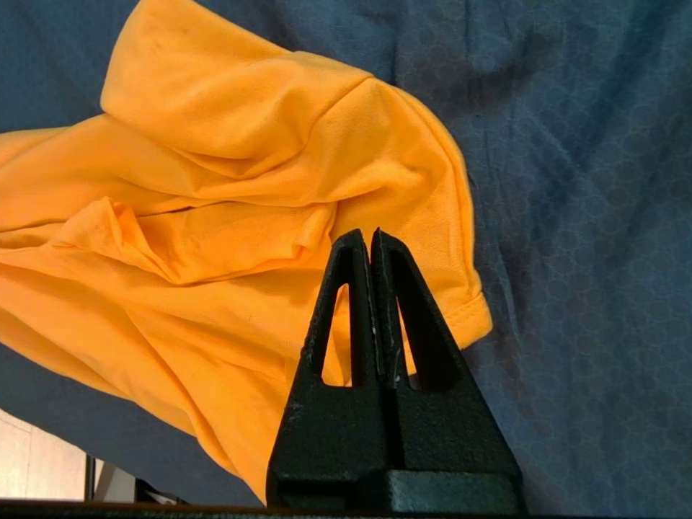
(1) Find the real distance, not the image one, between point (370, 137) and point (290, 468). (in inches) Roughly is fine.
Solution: 6 in
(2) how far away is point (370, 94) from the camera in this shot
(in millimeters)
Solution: 189 mm
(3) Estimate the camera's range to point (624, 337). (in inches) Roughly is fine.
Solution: 7 in
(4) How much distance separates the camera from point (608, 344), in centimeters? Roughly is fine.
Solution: 18 cm
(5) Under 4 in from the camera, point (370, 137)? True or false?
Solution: false
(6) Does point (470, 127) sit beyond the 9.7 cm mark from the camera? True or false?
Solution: true
